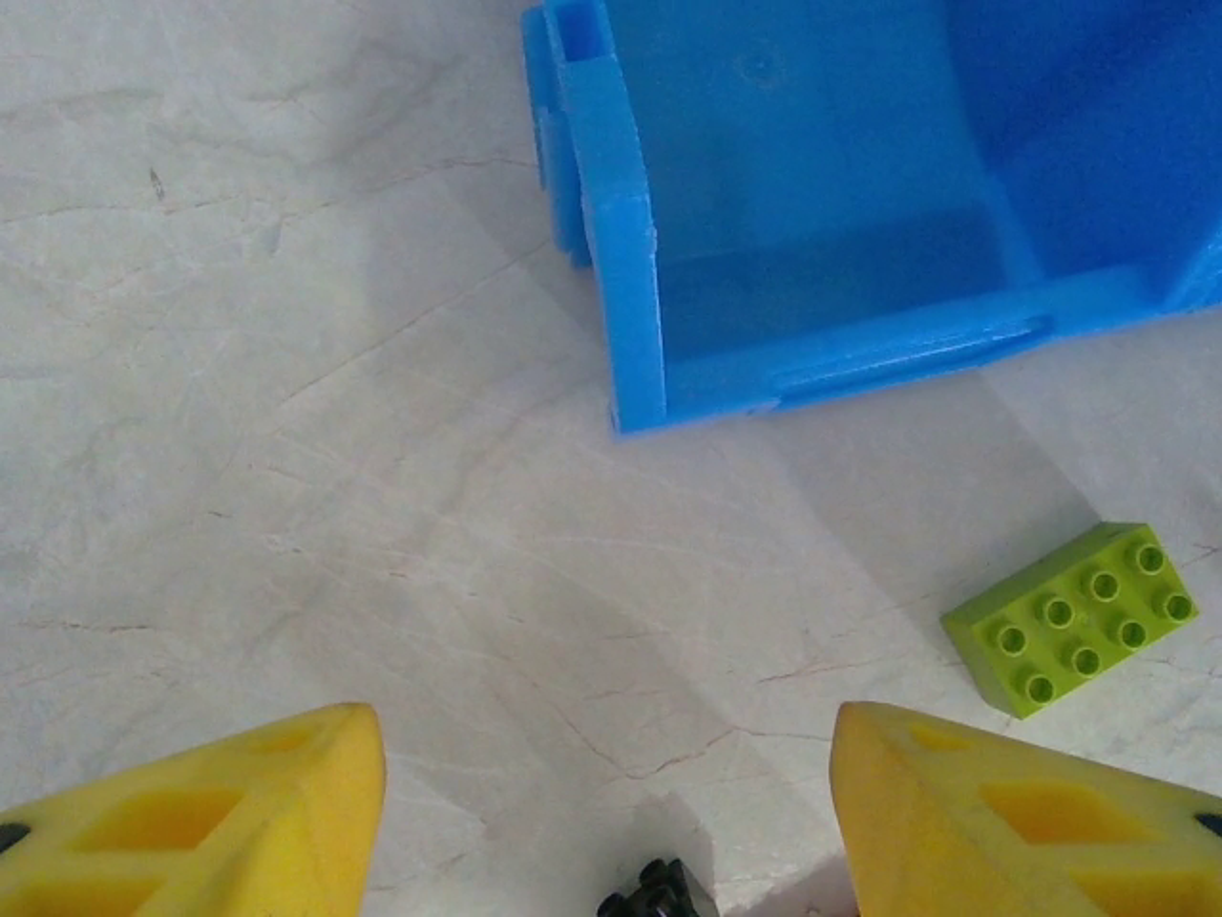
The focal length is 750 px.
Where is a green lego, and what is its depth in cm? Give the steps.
Position in the image: (1054, 625)
Opposite edges: (972, 674), (1168, 559)
Size in the image = sqrt((1168 - 972)**2 + (674 - 559)**2) = 227 px
True size ~ 6.5 cm
Distance from the camera = focal length * true size / size in the image = 750 * 6.5 / 227 = 21.5 cm
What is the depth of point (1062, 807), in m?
0.07
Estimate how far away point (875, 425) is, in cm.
24.1
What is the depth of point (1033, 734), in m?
0.23
